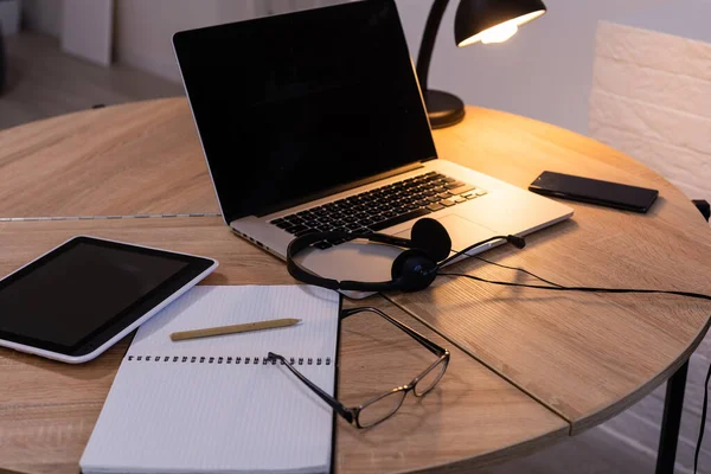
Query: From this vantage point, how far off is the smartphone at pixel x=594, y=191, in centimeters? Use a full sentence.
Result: The distance between the lens and the smartphone at pixel x=594, y=191 is 135 cm.
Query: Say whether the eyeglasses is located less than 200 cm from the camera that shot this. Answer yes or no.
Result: Yes
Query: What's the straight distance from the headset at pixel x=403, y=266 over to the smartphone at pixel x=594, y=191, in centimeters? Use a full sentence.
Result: The smartphone at pixel x=594, y=191 lies at a distance from the headset at pixel x=403, y=266 of about 32 cm.
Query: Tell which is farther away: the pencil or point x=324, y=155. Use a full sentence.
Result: Of the pair the pencil and point x=324, y=155, the one farther out is point x=324, y=155.
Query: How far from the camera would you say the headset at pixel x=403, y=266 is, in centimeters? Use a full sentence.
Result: From where the picture was taken, the headset at pixel x=403, y=266 is about 114 cm away.
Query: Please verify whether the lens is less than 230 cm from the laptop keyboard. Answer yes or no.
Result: Yes
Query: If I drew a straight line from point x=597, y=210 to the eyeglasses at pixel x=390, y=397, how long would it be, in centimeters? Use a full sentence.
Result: Taking depth into account, point x=597, y=210 and the eyeglasses at pixel x=390, y=397 are 43 cm apart.
